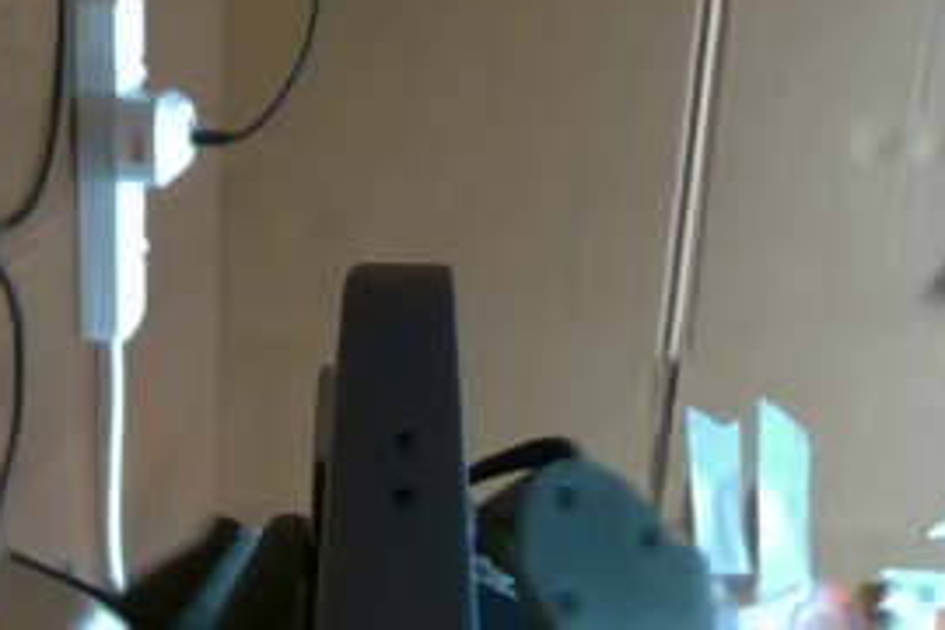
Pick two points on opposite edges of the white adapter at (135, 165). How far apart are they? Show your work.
Real size ~ 6.2 cm
Opposite edges: (77, 167), (185, 165)
Size in pixels = sqrt((185 - 77)**2 + (167 - 165)**2) = 108 px
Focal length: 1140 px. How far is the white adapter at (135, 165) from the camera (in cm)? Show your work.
Depth = focal length * real size / size in pixels = 1140 * 6.2 / 108 = 65.4 cm
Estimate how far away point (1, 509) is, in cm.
56.7
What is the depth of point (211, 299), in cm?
104.2
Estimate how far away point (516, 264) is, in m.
1.06
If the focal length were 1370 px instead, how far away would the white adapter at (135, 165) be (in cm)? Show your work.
Depth = focal length * real size / size in pixels = 1370 * 6.2 / 108 = 78.6 cm
